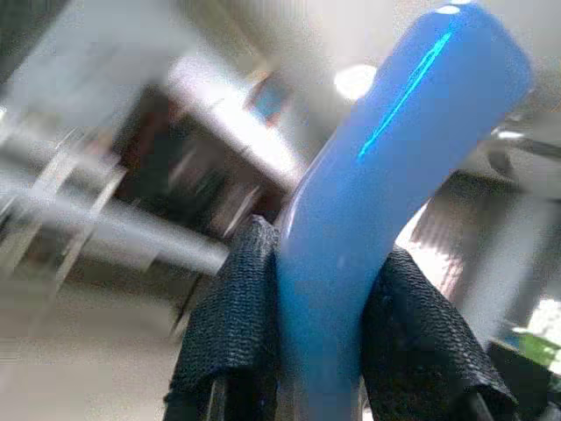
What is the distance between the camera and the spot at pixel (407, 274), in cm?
7.1 cm
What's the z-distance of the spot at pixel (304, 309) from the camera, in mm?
70 mm
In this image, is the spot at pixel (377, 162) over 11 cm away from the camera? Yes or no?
no
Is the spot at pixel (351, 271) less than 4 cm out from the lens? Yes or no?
no
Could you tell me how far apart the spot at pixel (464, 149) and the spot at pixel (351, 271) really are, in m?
0.033 m
